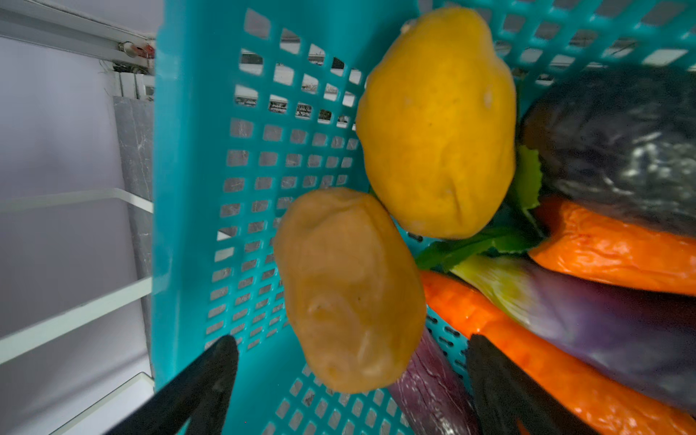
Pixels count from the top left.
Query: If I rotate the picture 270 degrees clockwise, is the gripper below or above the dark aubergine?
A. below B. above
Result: A
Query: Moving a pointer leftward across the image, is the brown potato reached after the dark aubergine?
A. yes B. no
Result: A
